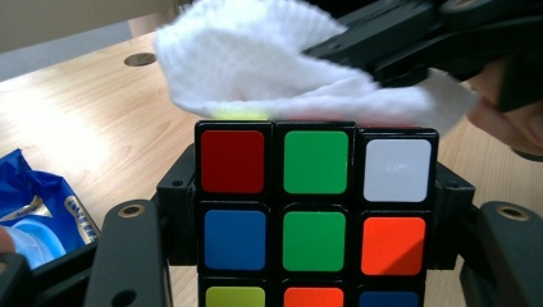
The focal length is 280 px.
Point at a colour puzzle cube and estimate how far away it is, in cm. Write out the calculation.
Pixel: (314, 216)
Endpoints: (196, 214), (430, 214)
Apparent span = 430 - 196 = 234 px
Real span ≈ 6.2 cm
Distance from the camera = focal length · real span / apparent span = 280 · 6.2 / 234 = 7.4 cm
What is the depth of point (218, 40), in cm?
8.8
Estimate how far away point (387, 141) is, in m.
0.07
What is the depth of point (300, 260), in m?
0.07
